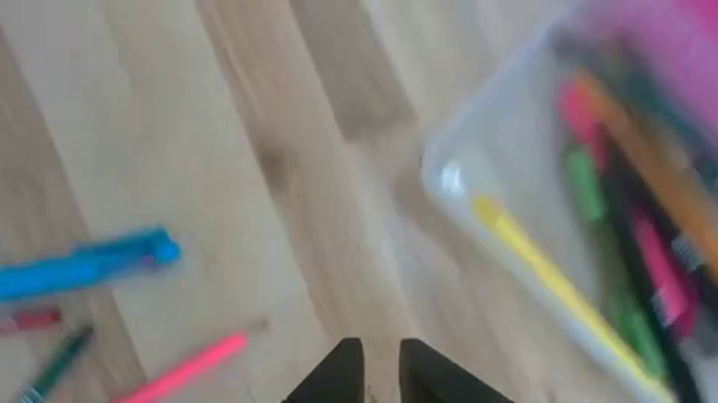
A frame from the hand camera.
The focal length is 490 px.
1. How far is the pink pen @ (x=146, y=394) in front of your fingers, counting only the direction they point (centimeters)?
That'd be 9.9 centimeters.
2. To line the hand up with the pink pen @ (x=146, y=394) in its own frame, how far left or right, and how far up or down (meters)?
Move 0.099 meters to the left and 0.078 meters down.
